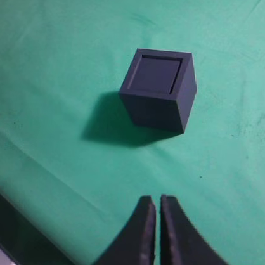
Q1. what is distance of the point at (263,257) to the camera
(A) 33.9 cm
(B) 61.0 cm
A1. A

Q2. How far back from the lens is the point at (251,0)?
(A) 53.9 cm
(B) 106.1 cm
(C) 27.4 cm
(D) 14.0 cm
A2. A

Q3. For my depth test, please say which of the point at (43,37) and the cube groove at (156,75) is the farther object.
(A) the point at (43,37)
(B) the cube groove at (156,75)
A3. A

